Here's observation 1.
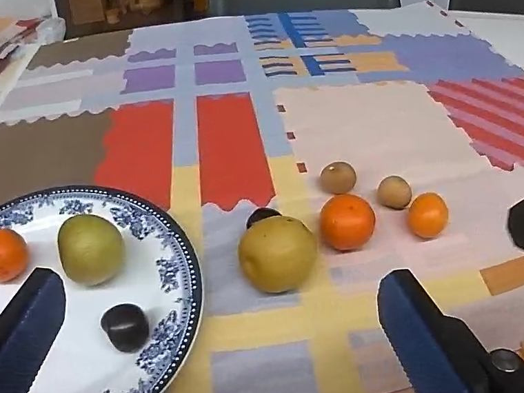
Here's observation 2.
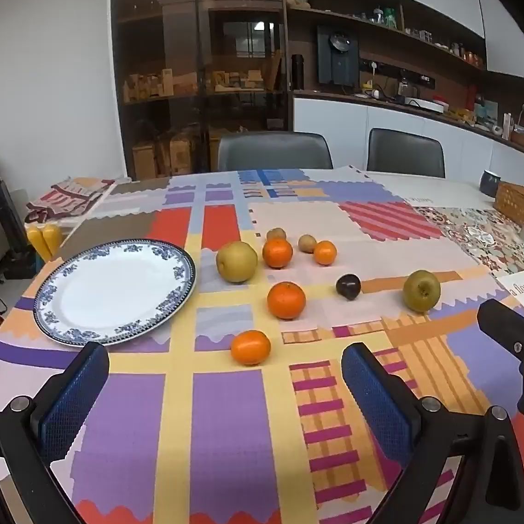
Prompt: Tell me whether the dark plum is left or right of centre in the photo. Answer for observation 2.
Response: Right.

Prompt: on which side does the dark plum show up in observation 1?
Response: Left.

